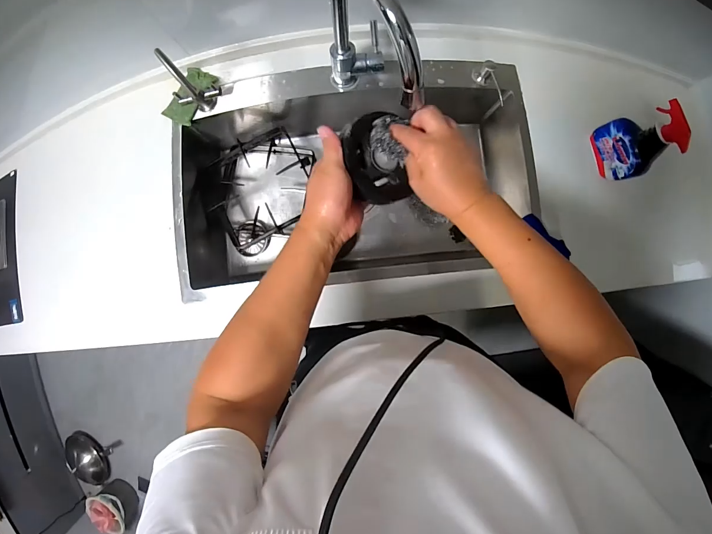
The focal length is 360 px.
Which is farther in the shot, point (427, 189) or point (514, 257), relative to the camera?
point (427, 189)

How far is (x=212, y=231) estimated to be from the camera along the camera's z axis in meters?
0.823

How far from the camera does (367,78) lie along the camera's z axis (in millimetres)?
657

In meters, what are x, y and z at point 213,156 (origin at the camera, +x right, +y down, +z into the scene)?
(-0.335, -0.264, 0.779)

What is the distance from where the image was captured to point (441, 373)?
0.329 m

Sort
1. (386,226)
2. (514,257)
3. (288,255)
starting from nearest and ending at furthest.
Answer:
1. (514,257)
2. (288,255)
3. (386,226)

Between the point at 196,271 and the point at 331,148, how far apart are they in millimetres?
432

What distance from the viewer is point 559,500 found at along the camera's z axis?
0.164 metres

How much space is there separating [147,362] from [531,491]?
1663 mm

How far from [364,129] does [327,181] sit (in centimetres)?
9.3

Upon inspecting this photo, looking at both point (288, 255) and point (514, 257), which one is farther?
point (288, 255)

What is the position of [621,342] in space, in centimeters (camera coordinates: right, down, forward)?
(27.2, 7.2, 29.3)

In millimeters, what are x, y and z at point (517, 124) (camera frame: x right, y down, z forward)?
(331, -310, 668)

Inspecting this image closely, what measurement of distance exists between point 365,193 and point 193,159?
19.63 inches

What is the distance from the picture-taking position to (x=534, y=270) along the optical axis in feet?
1.122

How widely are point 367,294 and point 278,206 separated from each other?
360 mm

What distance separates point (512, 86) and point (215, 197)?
2.361 ft

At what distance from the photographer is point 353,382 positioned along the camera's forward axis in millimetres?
354

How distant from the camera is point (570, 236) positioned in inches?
25.40

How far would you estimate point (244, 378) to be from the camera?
1.129 feet

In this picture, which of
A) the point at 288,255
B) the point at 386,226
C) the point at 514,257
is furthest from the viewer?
the point at 386,226

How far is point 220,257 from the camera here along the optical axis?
832 mm
